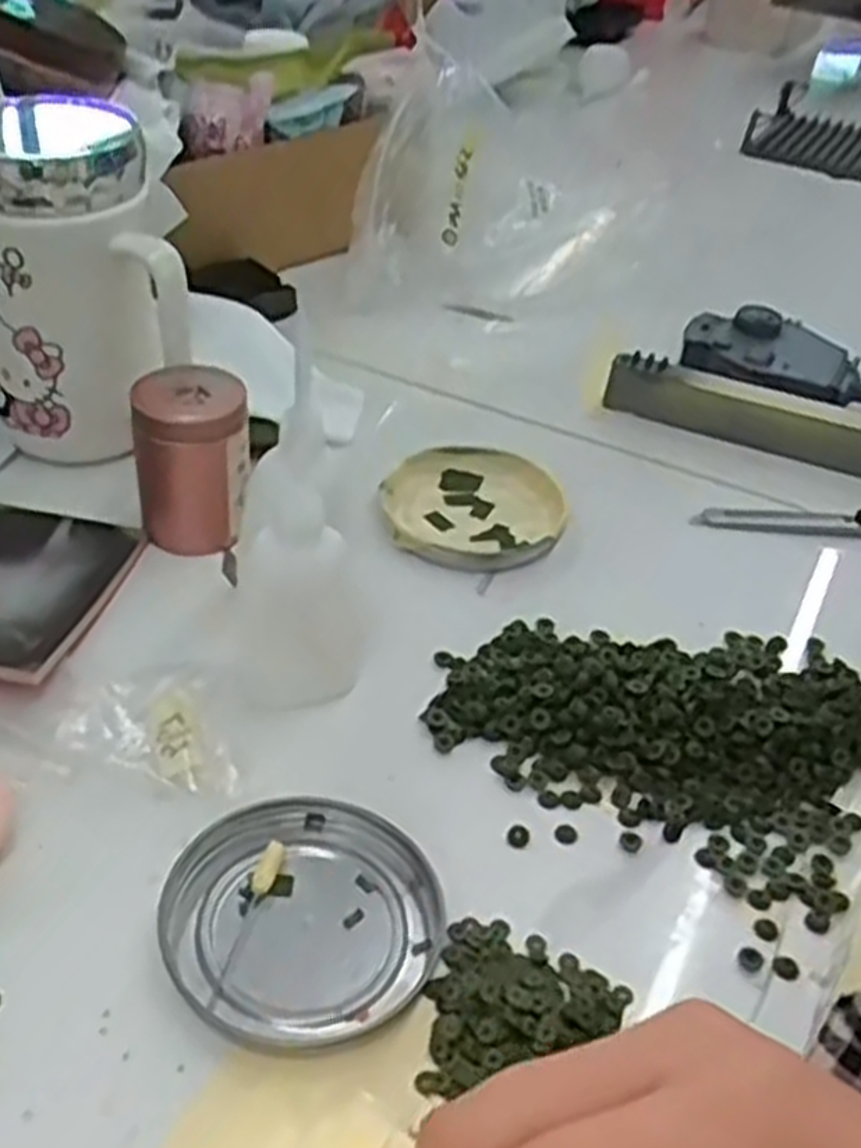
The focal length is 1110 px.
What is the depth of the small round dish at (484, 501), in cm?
48.3
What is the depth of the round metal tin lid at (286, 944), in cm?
32.3
